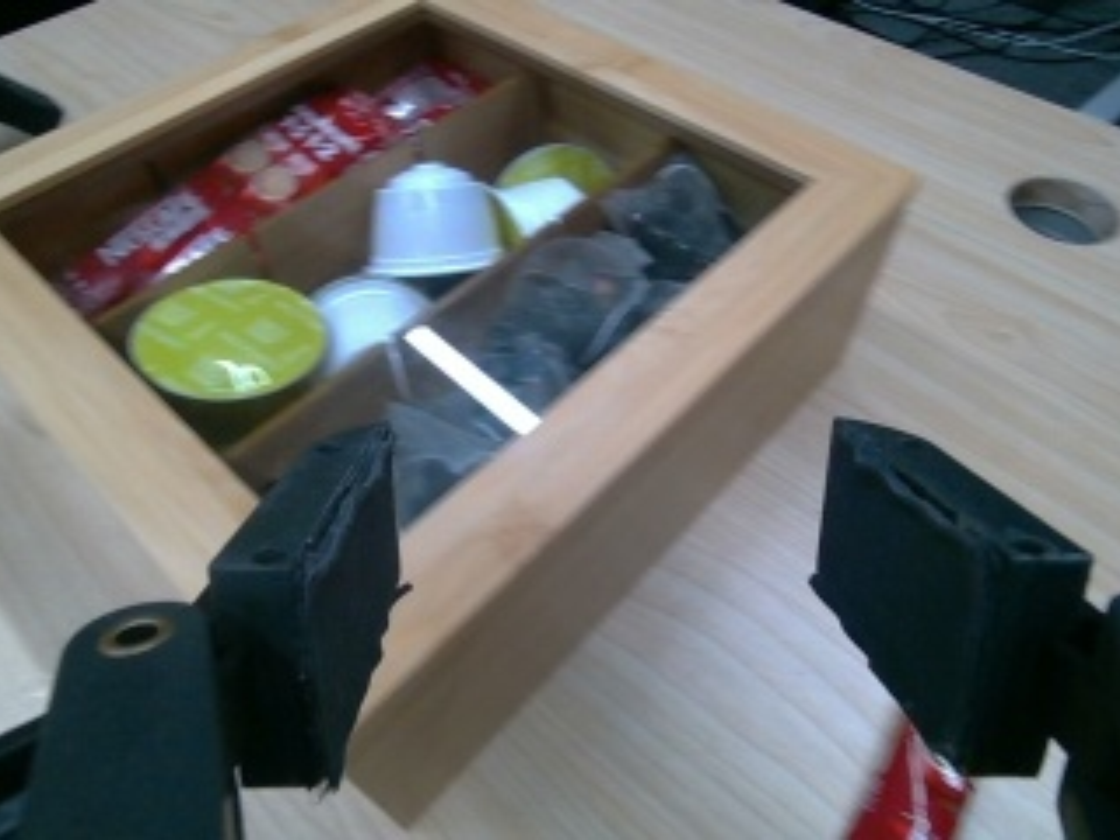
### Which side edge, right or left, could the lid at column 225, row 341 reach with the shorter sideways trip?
left

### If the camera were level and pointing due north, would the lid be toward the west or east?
west

